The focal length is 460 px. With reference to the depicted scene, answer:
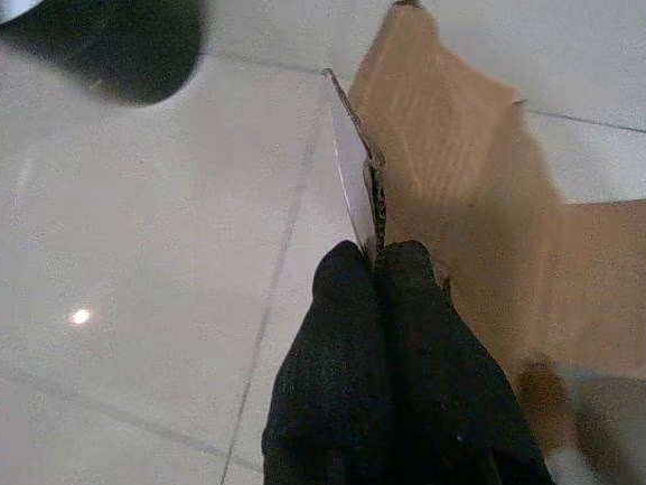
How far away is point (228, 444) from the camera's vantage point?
0.635m

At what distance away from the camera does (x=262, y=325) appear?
2.079 feet

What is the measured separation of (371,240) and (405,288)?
19 millimetres

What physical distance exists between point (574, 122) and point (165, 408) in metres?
0.683

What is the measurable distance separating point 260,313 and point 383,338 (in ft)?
1.915

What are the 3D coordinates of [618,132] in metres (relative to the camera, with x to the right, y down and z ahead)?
(0.372, -0.138, 0.554)

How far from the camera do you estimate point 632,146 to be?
55.0cm

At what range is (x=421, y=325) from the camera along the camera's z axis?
2.62 inches

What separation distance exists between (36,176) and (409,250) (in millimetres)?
907

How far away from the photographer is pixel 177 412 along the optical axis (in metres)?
0.655

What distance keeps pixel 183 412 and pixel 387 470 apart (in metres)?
0.668

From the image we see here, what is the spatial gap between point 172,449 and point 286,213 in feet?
1.225

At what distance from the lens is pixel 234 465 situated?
63.1cm

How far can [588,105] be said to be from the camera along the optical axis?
1.850 feet

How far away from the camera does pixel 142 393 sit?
671 mm

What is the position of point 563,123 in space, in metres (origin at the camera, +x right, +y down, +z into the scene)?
(0.309, -0.153, 0.569)

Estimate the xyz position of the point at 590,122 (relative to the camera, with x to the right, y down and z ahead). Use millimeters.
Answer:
(341, -153, 563)

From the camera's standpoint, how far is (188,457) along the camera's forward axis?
647 millimetres
